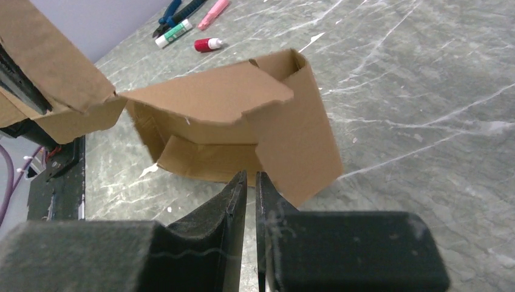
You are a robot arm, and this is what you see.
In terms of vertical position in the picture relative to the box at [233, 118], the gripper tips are further down.
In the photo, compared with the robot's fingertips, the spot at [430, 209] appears lower.
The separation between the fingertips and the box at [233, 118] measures 1.6 inches.
